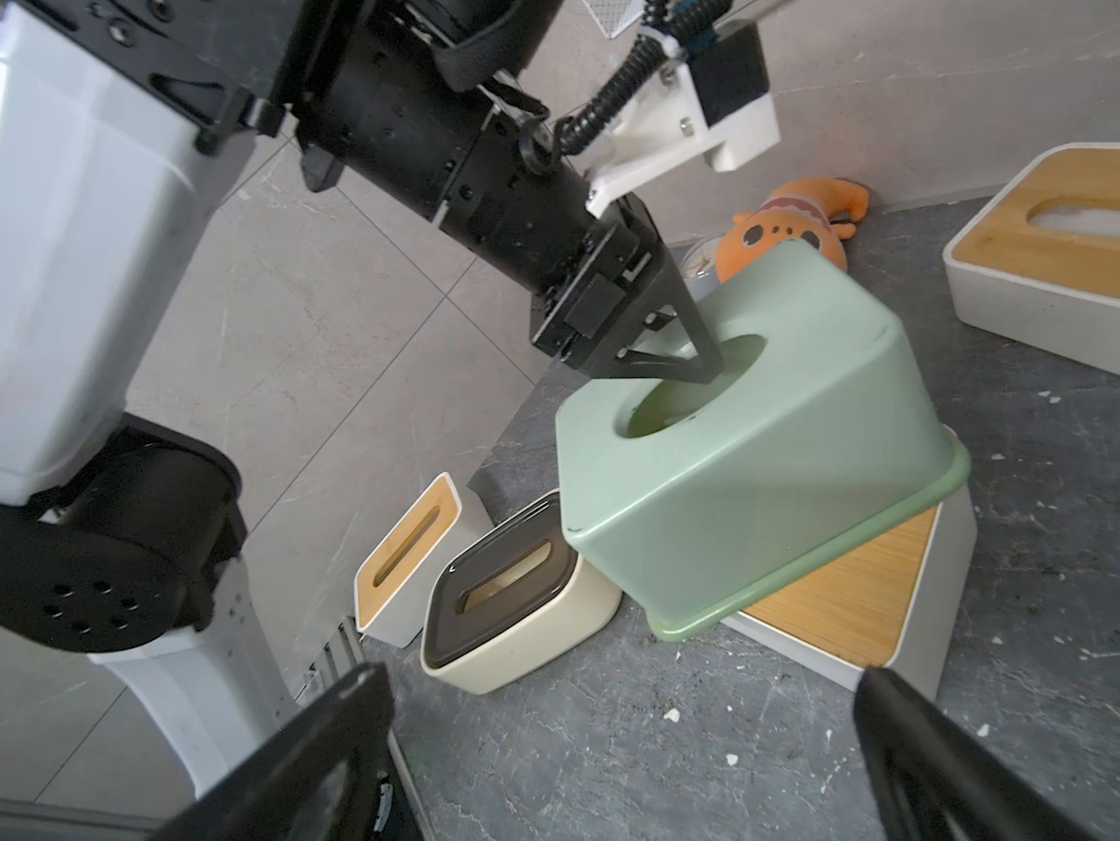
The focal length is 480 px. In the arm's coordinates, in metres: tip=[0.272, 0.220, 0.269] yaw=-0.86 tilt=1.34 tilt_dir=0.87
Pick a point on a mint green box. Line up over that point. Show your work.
Mint green box: pixel (723, 485)
Where the gripper would land: below the image
Offset right in the image ≈ 0.002 m
Offset up in the image ≈ 0.093 m
Image right, in the arm's axes = (cos(yaw), sin(yaw)) = (cos(-0.86), sin(-0.86)) = (0.652, -0.758)
Image up, in the arm's axes = (-sin(yaw), cos(yaw)) = (0.758, 0.652)
Move = offset right · image right + offset up · image up = 0.002 · (0.652, -0.758) + 0.093 · (0.758, 0.652) = (0.072, 0.059) m
New position = tip + move = (0.272, 0.220) + (0.072, 0.059) = (0.344, 0.279) m
Length of the move = √(0.072² + 0.059²) = 0.093 m
Already lined up (within 0.02 m)? 0.093 ≥ 0.02, so no
